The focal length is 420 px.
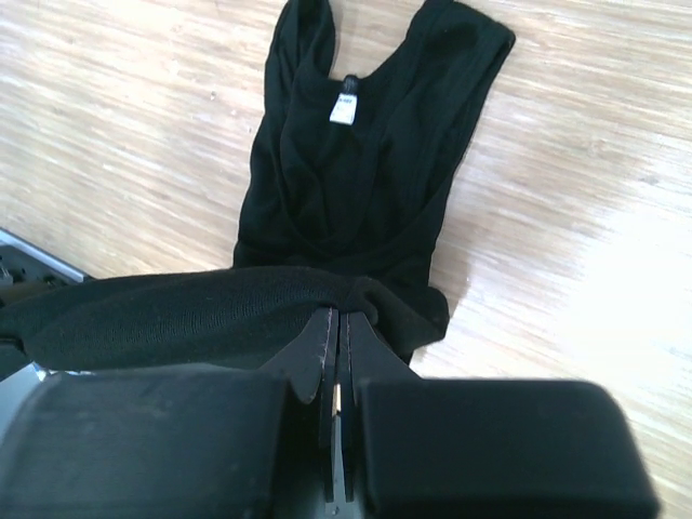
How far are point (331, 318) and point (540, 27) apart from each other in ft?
0.79

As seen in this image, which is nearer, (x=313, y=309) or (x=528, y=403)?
(x=528, y=403)

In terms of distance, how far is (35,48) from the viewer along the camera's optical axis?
0.41 metres

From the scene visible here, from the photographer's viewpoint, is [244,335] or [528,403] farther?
[244,335]

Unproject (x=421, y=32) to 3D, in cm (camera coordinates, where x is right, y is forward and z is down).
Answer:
(4.7, 27.1, -14.6)

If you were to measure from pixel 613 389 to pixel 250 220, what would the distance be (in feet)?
0.94

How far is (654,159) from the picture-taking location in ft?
0.81

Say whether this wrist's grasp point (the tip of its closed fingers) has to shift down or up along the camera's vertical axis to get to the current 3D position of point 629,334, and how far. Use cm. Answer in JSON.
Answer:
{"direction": "down", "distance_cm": 3.0}

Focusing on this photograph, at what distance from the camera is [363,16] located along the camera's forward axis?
0.29 meters

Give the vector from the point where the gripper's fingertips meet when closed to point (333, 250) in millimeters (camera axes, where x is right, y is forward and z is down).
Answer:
(-8, 175, -25)

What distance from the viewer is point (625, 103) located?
9.69 inches

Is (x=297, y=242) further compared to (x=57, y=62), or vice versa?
(x=57, y=62)

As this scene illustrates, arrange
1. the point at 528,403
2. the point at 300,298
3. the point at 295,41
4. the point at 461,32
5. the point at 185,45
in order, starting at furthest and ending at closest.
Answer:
the point at 185,45 > the point at 295,41 > the point at 461,32 > the point at 300,298 > the point at 528,403

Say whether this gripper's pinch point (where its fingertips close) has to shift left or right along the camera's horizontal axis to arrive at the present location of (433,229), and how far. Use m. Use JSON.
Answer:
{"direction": "right", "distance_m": 0.062}

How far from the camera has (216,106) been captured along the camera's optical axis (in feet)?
1.15

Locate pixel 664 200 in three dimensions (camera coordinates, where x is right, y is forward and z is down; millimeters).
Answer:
(187, 247, -35)

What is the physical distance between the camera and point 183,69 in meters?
0.36

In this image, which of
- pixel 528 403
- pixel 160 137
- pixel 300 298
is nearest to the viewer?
pixel 528 403

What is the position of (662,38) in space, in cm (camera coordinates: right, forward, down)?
(17.6, 23.5, -12.3)

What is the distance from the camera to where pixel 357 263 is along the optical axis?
317 millimetres

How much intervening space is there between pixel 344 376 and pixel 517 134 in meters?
0.24

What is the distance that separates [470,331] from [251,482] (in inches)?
11.49

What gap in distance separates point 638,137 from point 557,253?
0.266 feet

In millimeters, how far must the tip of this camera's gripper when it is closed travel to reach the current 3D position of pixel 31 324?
132

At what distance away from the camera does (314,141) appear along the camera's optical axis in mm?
313

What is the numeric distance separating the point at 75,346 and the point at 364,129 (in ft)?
0.72

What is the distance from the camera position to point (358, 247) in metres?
0.32
